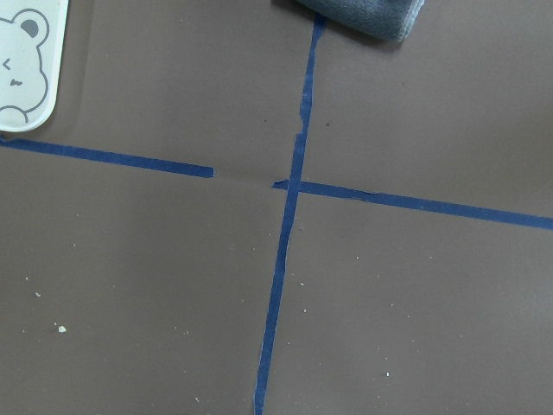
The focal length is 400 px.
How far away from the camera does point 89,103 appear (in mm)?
358

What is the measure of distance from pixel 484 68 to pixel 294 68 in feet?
0.538

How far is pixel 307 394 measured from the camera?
0.355 metres

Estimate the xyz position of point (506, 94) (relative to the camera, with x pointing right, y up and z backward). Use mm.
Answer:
(197, 96, -344)

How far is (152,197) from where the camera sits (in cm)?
35.8

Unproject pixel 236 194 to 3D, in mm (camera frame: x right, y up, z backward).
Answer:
(-37, 11, -354)

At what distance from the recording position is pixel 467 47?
1.130ft

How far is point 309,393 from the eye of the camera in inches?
13.97

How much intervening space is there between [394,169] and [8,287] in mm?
365

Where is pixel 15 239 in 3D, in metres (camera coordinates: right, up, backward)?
(-0.239, -0.030, -0.363)

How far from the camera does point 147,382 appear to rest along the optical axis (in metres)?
0.361

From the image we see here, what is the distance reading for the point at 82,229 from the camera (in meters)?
0.361

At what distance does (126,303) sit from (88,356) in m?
0.060

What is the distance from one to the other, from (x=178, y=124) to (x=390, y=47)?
19.8cm

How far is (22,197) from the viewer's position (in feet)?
1.189

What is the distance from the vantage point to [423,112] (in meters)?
0.347

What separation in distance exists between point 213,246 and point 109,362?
0.468ft

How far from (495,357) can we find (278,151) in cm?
26.1

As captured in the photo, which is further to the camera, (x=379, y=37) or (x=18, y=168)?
(x=18, y=168)
